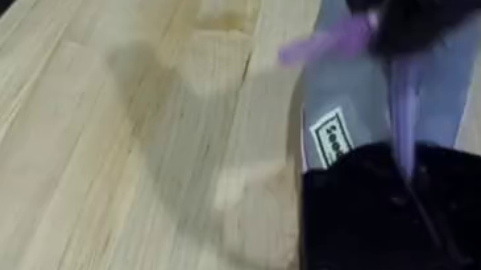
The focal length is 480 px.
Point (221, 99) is 0.0 cm above the table.
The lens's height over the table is 25.4 cm.
